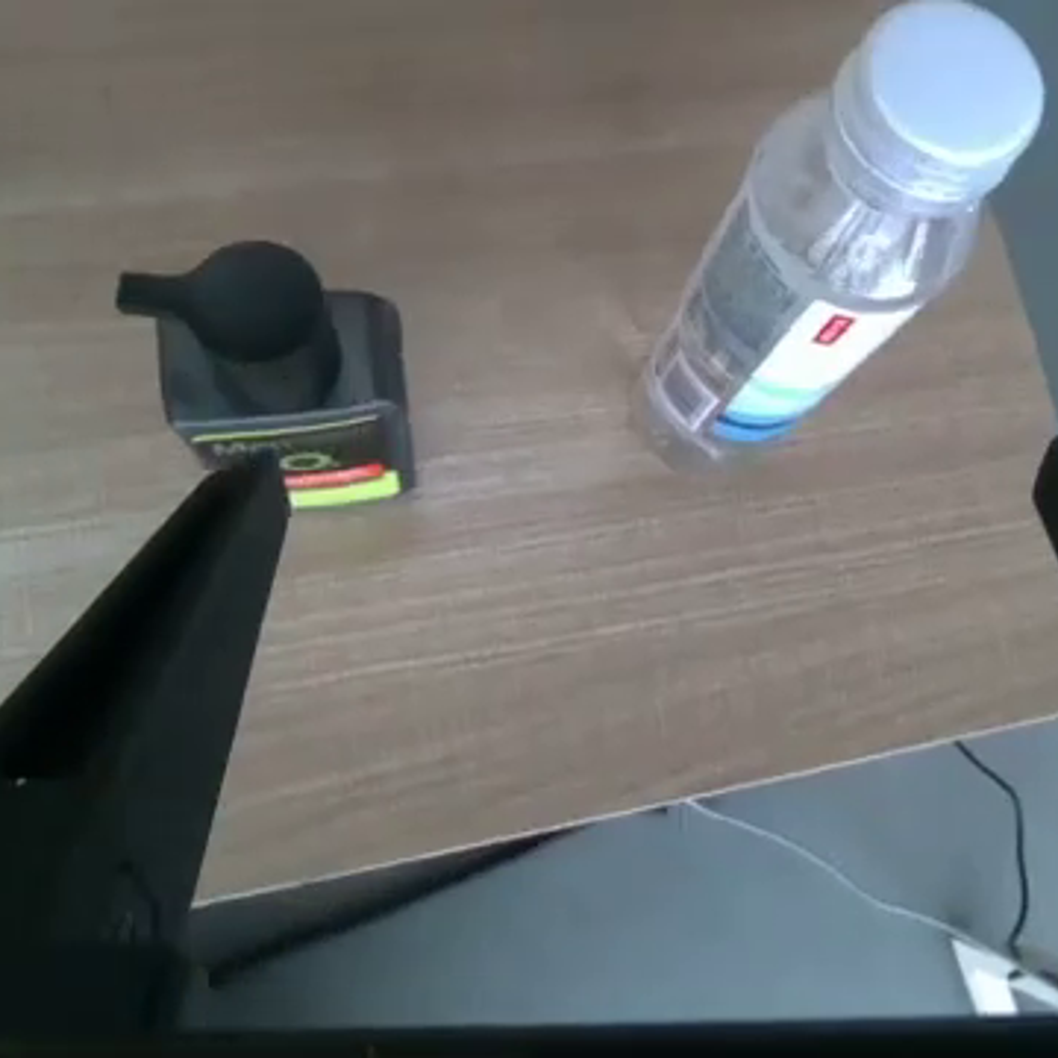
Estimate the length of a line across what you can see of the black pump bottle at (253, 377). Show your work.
Actual size ~ 6.2 cm
Endpoints: (160, 388), (400, 362)
Size in the image = sqrt((400 - 160)**2 + (388 - 362)**2) = 241 px
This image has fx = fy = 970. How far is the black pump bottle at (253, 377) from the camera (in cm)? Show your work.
Distance = focal length * actual size / size in the image = 970 * 6.2 / 241 = 25.0 cm
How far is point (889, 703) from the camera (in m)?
0.363
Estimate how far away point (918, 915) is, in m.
1.058
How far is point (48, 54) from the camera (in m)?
0.371
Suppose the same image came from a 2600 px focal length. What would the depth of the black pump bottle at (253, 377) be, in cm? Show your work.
Distance = focal length * actual size / size in the image = 2600 * 6.2 / 241 = 66.9 cm
